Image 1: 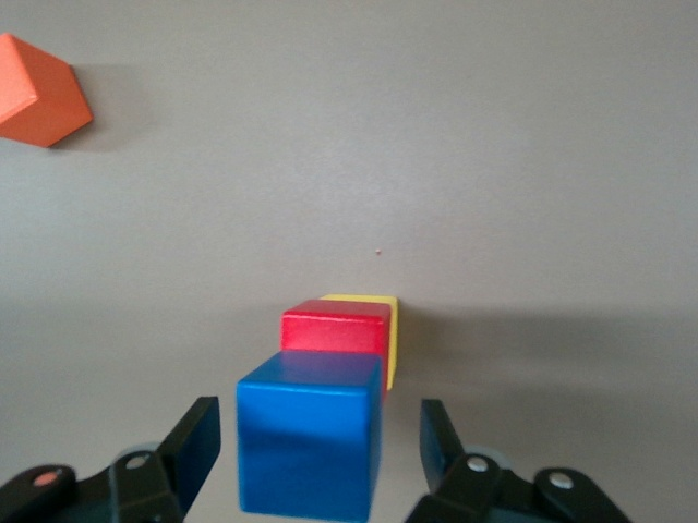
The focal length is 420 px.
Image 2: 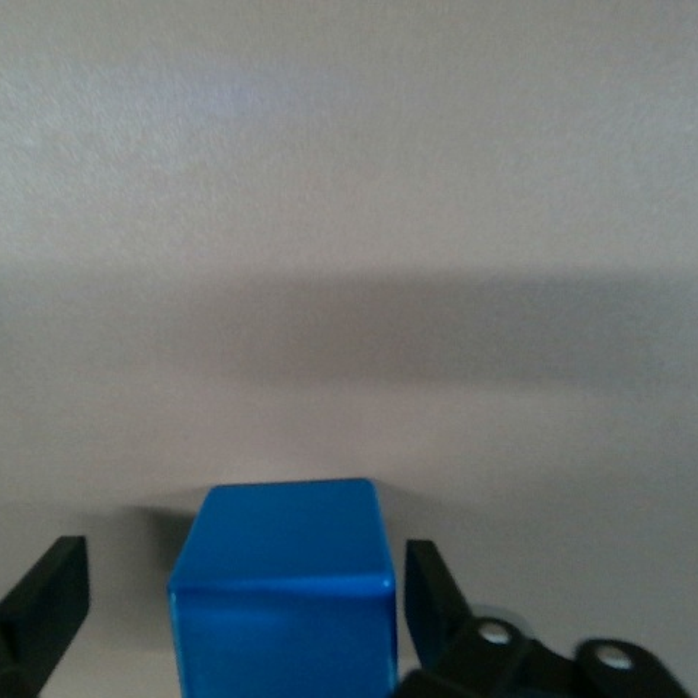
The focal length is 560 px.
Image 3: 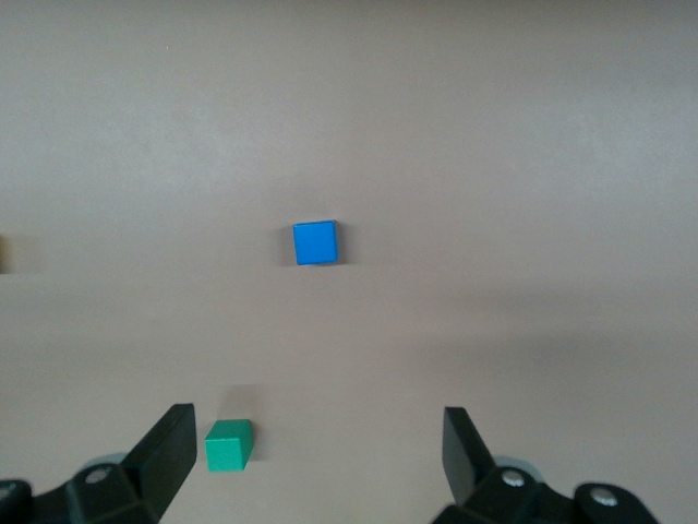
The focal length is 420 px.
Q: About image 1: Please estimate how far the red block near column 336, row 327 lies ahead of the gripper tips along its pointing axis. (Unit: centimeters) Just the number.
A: 3.4
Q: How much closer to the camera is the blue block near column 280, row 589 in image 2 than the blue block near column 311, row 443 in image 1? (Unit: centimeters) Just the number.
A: 2.4
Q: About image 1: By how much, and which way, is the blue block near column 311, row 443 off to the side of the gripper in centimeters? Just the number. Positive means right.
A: -0.3
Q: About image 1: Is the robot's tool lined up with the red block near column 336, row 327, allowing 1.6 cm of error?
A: no
